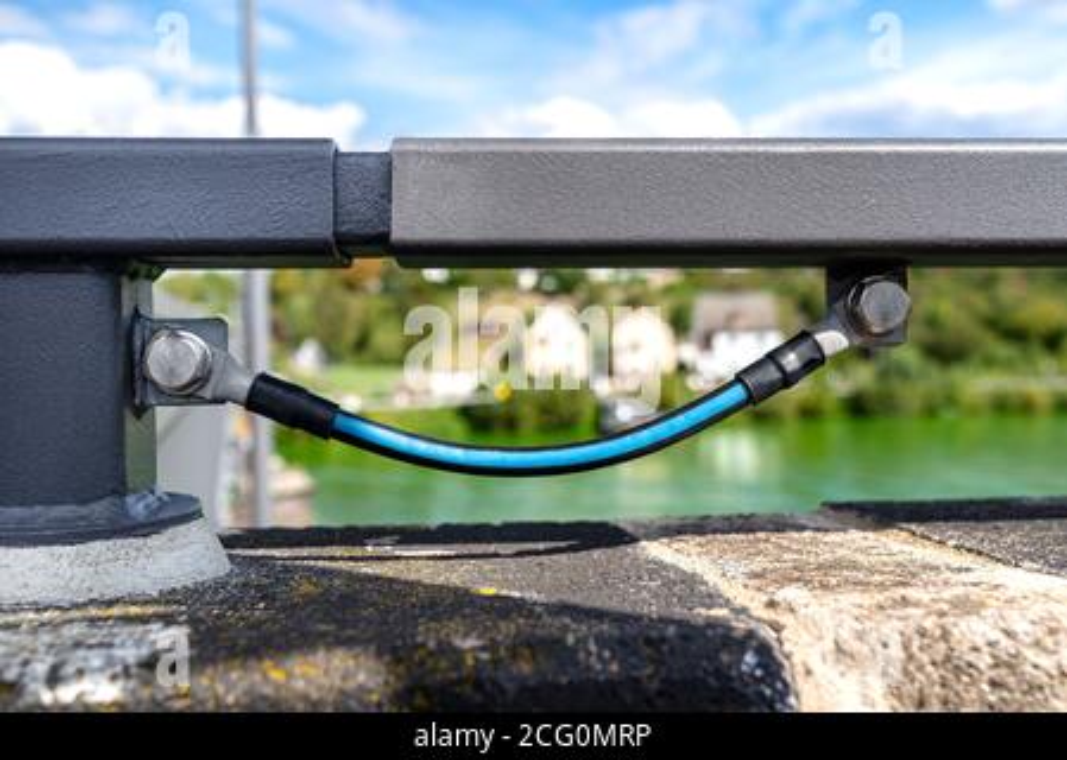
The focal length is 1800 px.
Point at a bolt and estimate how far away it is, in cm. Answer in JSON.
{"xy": [177, 362], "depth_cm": 59.9}
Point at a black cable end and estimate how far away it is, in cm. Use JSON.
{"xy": [291, 404], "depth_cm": 59.8}
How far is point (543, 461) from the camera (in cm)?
59.7
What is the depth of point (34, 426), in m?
0.597
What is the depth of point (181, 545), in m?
0.599
